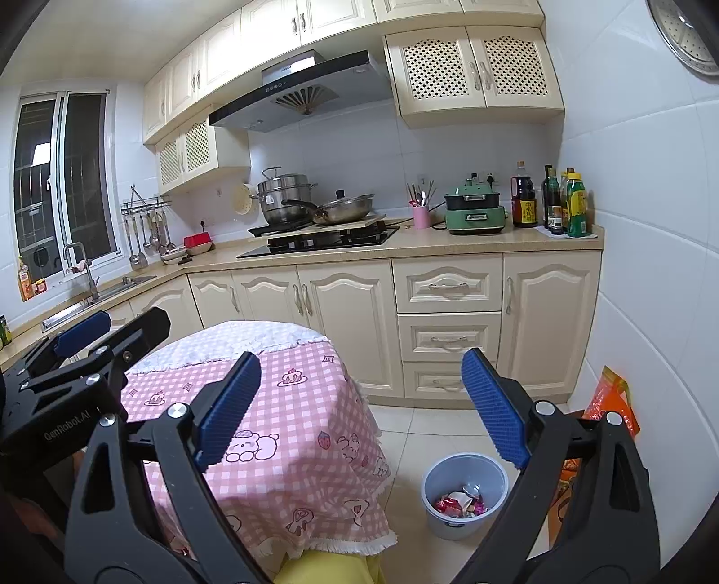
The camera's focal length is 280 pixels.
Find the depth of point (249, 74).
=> 109.8 cm
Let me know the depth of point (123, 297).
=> 100.6 cm
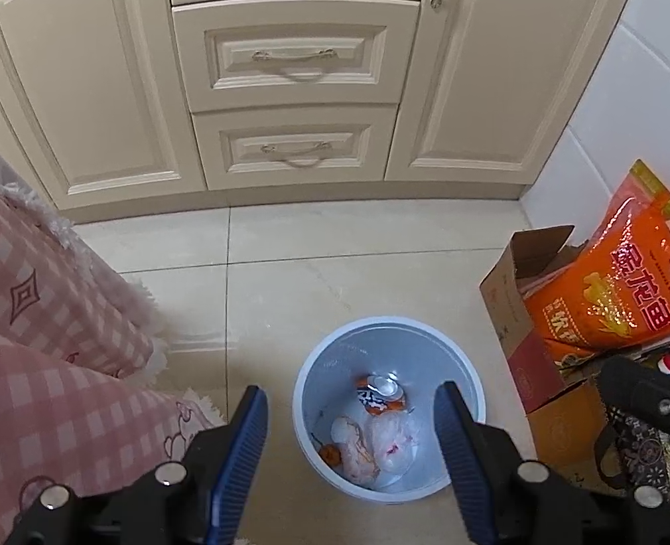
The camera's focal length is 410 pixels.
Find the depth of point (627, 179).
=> 58.4 cm
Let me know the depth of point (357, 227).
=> 97.3 cm
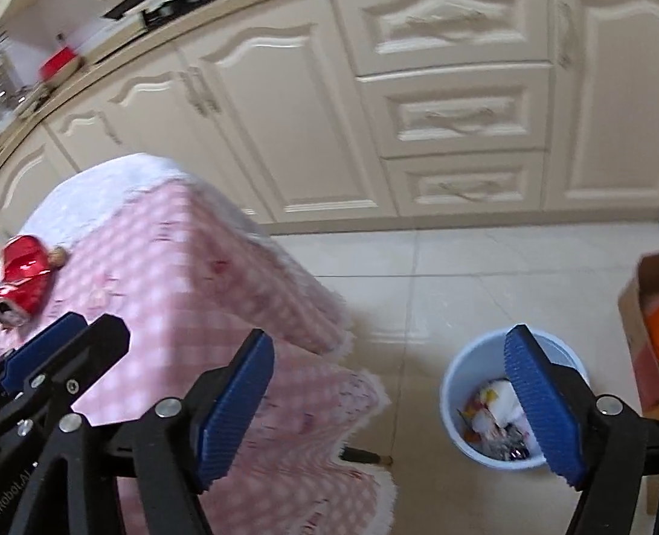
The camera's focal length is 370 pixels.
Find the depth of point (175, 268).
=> 25.4 cm
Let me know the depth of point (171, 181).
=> 33.5 cm
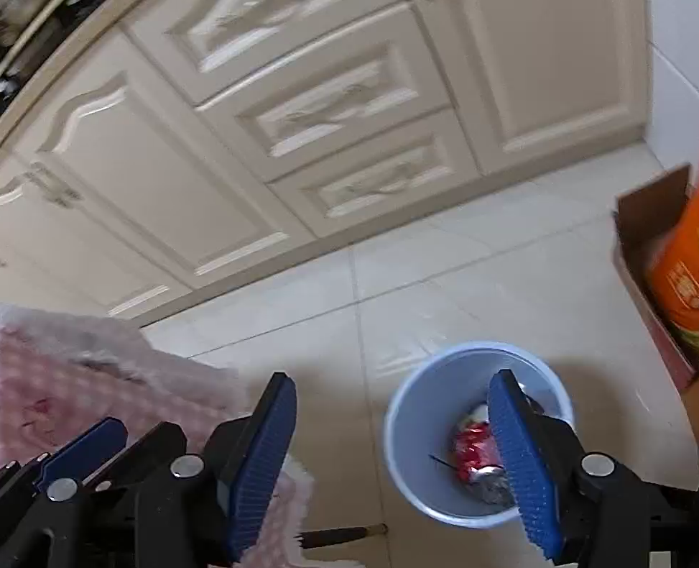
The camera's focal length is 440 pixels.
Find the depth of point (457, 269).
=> 95.0 cm
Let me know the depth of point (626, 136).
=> 83.7 cm
